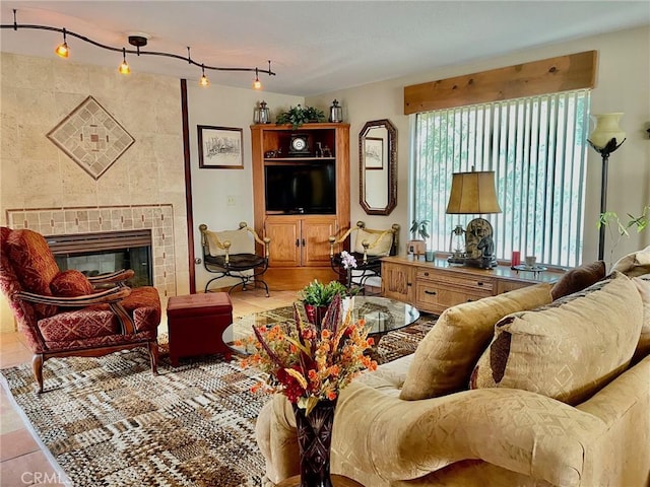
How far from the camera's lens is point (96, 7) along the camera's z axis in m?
3.20

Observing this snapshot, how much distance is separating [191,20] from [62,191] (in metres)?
2.28

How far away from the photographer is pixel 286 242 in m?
6.11

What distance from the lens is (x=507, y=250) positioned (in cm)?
470

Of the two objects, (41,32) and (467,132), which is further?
(467,132)

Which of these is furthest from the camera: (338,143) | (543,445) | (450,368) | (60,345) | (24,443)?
(338,143)

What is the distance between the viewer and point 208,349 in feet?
11.6

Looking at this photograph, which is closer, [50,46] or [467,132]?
[50,46]

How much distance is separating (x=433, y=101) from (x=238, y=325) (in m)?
3.23

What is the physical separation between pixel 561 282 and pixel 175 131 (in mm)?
4463

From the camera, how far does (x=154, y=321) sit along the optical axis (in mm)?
3279

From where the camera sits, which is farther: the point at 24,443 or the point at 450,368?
the point at 24,443

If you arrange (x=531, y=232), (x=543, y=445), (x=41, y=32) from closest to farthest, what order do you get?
(x=543, y=445)
(x=41, y=32)
(x=531, y=232)

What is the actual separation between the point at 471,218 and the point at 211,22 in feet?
10.0

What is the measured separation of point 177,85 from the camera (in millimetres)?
5375

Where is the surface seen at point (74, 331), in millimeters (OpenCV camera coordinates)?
(-1604, 563, 3094)

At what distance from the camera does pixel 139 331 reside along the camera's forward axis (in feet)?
10.6

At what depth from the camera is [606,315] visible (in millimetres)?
1402

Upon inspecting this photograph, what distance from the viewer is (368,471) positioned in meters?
1.48

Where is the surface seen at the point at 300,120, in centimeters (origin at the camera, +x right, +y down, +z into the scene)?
(-31, -152, 597)

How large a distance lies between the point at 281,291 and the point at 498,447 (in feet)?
16.3

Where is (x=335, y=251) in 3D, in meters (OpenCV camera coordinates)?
(0.13, 0.10, 6.05)

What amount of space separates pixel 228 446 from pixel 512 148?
3648 millimetres
